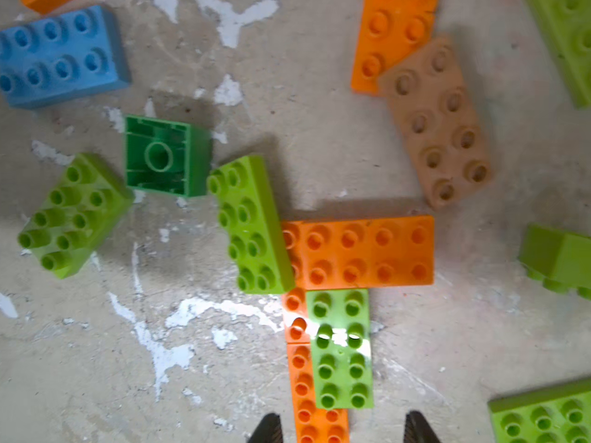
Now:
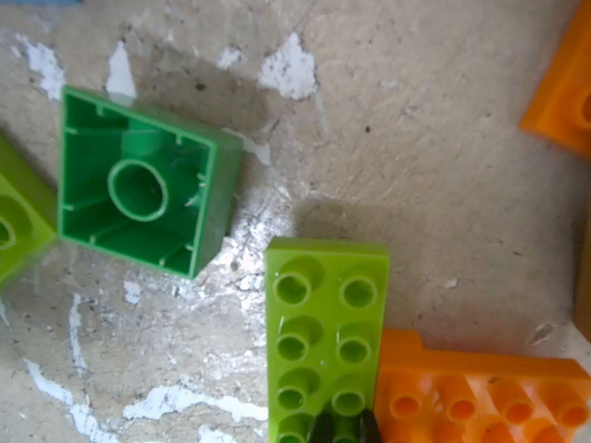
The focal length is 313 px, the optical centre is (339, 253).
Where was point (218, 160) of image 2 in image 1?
[192, 132]
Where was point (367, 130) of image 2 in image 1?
[272, 112]
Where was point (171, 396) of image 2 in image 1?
[192, 306]
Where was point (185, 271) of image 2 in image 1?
[183, 193]
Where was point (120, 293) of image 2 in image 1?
[157, 237]
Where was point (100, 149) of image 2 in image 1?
[142, 145]
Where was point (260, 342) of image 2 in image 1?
hidden
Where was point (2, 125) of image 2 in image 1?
[98, 151]
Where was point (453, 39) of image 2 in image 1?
[304, 57]
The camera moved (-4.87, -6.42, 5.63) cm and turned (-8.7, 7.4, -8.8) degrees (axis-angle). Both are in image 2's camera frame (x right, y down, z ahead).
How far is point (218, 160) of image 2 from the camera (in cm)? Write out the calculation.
Same point in image 1: (192, 132)
Lens distortion: small, but non-square pixels can throw off triangulation
Depth by eye ≈ 6.7 cm
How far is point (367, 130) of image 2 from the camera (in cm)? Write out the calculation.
Same point in image 1: (272, 112)
Lens distortion: small, but non-square pixels can throw off triangulation
Depth by eye ≈ 8.6 cm
